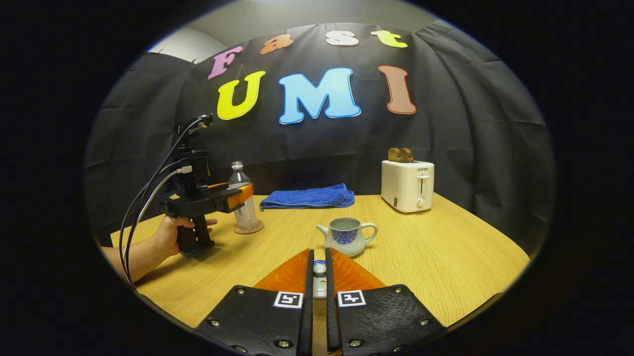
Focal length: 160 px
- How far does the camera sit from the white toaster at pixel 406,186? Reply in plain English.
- Depth: 396 millimetres.
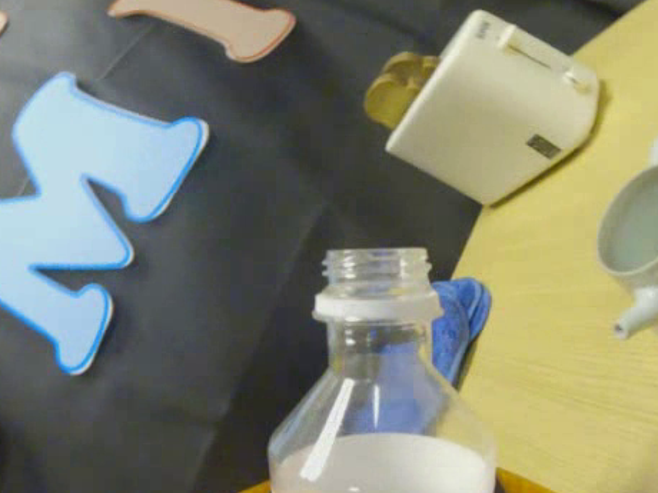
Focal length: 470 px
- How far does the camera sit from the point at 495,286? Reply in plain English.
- Depth: 471 millimetres.
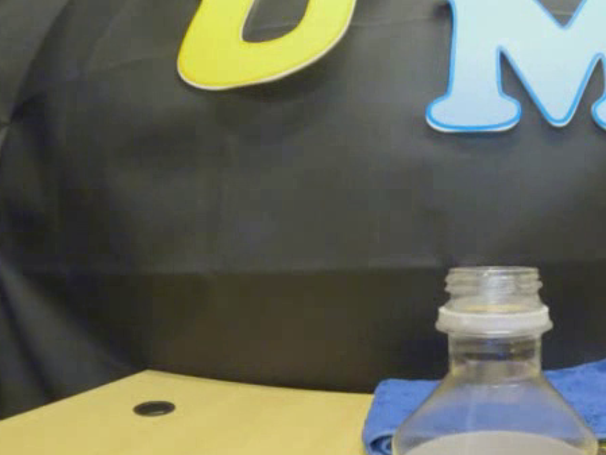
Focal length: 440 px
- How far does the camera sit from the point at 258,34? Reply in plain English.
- Depth: 669 millimetres.
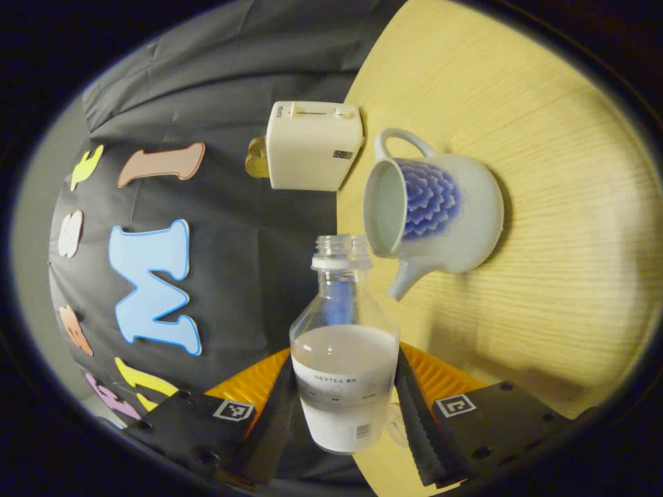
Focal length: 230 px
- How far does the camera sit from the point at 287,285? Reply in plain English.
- Depth: 510 millimetres.
